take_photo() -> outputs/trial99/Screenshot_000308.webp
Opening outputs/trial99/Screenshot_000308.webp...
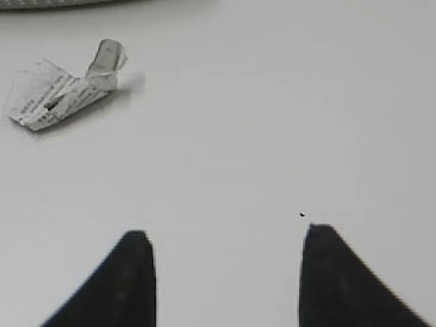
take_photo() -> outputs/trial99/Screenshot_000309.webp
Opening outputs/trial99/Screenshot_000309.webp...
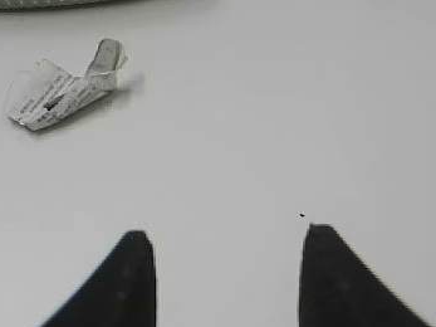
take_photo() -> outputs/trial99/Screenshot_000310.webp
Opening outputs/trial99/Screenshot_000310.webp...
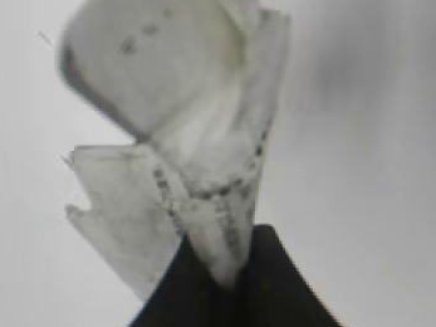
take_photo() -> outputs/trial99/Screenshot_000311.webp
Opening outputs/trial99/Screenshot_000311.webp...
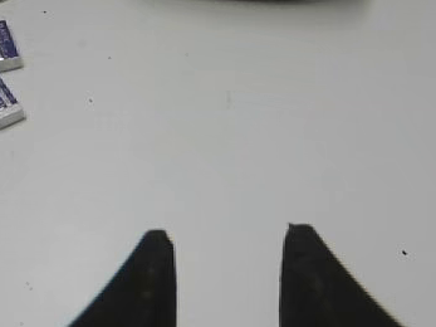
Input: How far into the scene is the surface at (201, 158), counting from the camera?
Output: 41.6 centimeters
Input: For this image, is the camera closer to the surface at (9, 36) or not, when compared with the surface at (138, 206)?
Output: Nope
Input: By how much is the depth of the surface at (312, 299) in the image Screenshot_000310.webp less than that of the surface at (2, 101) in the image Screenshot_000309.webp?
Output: 35.9 centimeters
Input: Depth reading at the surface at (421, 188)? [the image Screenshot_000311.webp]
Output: 40.8 centimeters
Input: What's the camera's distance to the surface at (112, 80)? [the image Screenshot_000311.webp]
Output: 45.5 centimeters
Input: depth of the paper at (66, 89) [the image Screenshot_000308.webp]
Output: 43.2 centimeters
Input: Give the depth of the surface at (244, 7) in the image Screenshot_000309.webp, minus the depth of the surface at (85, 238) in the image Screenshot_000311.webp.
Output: 13.4 centimeters
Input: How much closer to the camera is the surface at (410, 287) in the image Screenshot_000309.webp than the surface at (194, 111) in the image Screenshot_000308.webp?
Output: 8.4 centimeters
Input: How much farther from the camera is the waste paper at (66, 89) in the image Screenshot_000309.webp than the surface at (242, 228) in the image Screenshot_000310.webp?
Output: 31.6 centimeters
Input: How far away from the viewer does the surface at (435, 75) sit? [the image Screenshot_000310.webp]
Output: 19.7 centimeters
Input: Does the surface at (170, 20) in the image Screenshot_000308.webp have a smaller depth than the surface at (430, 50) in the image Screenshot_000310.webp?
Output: Nope
